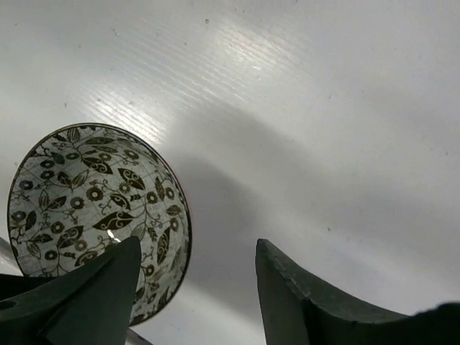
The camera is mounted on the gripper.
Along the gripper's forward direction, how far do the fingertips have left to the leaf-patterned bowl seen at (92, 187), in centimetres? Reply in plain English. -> The forward distance from the fingertips along the gripper's pointing direction to the leaf-patterned bowl is 6.7cm.
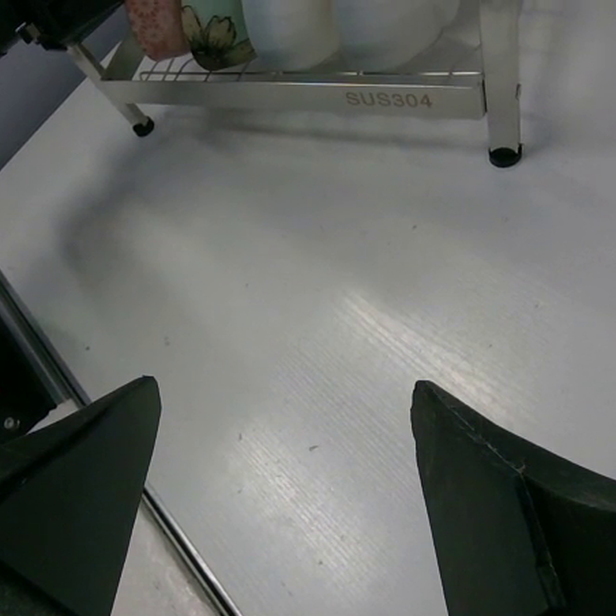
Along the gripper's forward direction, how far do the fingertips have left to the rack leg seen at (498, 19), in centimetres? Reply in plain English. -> The forward distance from the fingertips along the gripper's pointing direction to the rack leg seen at (498, 19) is 24.1cm.
